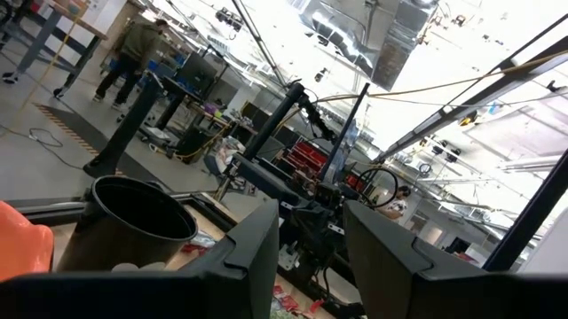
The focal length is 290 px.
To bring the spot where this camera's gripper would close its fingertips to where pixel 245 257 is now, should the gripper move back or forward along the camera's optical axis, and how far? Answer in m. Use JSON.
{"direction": "back", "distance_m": 0.046}

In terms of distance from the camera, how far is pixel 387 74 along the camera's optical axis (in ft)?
12.65

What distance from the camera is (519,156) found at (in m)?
3.95

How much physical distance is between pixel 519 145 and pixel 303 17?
3.42 m

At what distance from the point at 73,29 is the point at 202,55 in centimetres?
179.5

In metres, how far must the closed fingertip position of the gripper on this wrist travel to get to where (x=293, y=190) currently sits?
1.01

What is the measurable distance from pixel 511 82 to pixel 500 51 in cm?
125.7

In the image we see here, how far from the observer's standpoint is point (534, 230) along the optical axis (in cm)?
65.9

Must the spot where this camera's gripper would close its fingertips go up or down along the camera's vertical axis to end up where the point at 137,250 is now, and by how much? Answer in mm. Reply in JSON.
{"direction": "down", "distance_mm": 81}

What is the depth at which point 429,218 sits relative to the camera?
177.18 inches

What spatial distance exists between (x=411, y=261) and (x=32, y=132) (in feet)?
10.90

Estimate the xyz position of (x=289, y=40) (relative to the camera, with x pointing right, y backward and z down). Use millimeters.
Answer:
(54, -4844, -2065)

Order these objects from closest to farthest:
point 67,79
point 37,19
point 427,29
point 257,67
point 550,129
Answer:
point 427,29
point 550,129
point 37,19
point 67,79
point 257,67

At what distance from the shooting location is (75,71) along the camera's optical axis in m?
3.72

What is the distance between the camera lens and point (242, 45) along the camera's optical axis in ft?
16.04

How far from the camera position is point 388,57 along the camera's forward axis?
3.52 m

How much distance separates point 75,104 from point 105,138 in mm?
895

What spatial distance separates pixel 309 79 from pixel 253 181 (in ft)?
12.80

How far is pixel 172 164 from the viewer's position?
4157 millimetres

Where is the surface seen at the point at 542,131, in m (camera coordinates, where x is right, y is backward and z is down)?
(2.982, -3.311, -0.359)

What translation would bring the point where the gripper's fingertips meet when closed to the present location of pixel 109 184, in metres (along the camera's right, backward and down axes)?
(-0.257, -0.289, 0.012)

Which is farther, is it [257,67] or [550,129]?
[257,67]

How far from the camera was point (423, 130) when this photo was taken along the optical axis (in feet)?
12.34

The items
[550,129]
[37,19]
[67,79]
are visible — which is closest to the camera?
[550,129]

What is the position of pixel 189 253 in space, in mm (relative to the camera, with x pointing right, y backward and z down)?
(-192, -565, 181)

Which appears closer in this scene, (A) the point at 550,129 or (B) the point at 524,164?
(A) the point at 550,129

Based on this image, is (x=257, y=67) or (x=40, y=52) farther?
(x=257, y=67)
